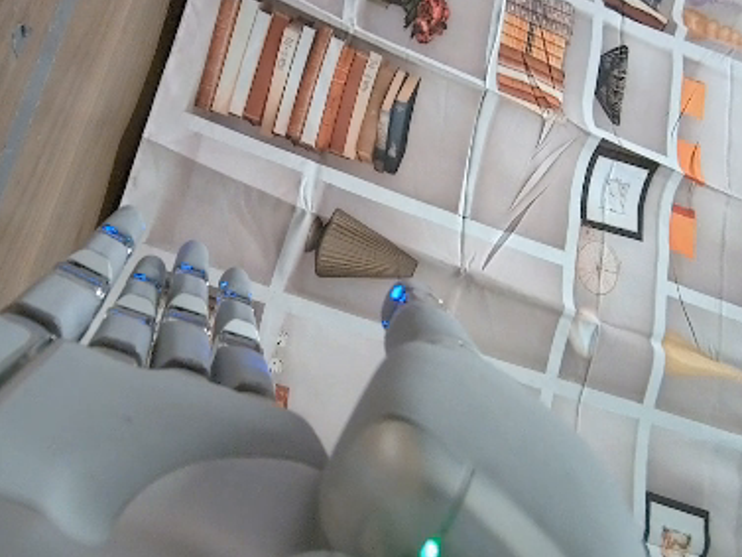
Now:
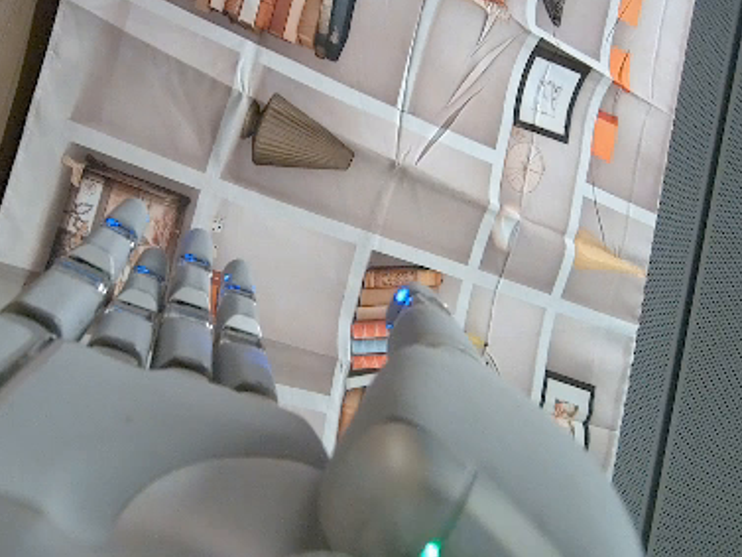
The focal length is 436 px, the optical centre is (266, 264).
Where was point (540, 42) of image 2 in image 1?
[601, 142]
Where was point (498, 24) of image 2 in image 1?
[556, 128]
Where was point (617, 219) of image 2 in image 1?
[708, 318]
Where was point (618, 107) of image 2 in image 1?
[694, 200]
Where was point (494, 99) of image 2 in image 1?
[559, 200]
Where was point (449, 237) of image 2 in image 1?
[523, 344]
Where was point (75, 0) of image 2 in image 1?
[153, 138]
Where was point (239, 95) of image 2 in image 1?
[302, 212]
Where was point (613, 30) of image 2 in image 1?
[677, 124]
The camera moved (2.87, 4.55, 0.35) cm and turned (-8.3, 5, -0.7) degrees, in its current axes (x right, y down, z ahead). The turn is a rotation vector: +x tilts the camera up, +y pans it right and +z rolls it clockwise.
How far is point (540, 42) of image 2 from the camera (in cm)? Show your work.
Same point in image 1: (601, 142)
Lens distortion: small, but non-square pixels can throw off triangulation
Depth ≈ 58.2 cm
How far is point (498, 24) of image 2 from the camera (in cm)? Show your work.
Same point in image 1: (556, 128)
Lens distortion: small, but non-square pixels can throw off triangulation
Depth ≈ 56.3 cm
